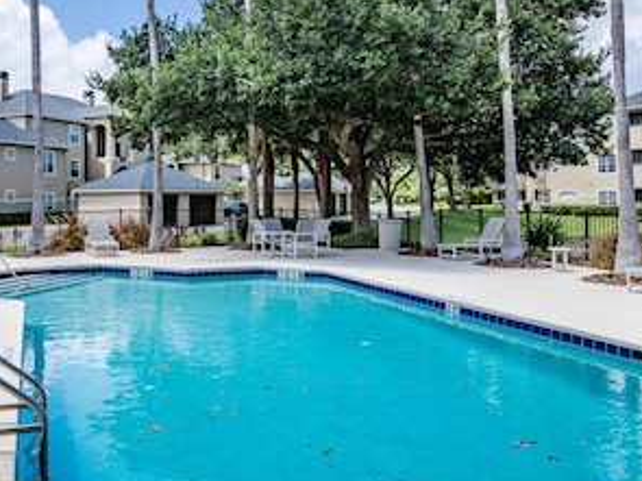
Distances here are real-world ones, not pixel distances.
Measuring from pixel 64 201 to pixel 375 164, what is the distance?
24463 millimetres

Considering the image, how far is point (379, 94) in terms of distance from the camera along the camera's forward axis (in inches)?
676

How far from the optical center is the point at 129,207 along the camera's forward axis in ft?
96.1

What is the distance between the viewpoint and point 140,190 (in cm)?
2807

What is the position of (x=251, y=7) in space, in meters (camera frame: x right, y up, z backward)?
(-2.25, 7.47, -19.78)

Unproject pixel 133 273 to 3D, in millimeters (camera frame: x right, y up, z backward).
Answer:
(-5051, -848, -16932)

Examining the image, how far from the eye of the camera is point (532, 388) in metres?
8.00

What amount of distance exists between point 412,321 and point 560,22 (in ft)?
45.4

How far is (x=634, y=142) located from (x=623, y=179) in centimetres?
2715

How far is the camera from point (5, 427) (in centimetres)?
455

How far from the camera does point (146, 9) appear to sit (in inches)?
833

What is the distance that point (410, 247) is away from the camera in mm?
22108

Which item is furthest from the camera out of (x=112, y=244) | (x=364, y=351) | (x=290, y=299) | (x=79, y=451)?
(x=112, y=244)

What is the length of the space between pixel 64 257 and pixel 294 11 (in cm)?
1008

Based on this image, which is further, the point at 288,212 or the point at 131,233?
the point at 288,212

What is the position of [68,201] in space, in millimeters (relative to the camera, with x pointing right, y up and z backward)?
(-16217, 2509, -39499)

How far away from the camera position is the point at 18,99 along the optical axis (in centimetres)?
3816

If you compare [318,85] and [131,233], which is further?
[131,233]

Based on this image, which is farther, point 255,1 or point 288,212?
point 288,212

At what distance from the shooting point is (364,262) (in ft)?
58.8

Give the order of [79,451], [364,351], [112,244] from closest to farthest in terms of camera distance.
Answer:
1. [79,451]
2. [364,351]
3. [112,244]

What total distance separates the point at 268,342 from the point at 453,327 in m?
3.09

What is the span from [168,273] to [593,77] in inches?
582
